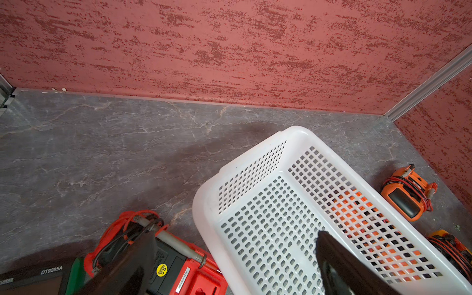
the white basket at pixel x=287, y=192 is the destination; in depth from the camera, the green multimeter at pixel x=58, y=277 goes farther
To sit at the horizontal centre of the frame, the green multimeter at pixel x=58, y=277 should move right.
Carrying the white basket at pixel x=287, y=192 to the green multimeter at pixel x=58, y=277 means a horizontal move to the left in the frame.
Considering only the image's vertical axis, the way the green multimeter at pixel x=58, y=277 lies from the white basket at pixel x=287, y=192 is down.
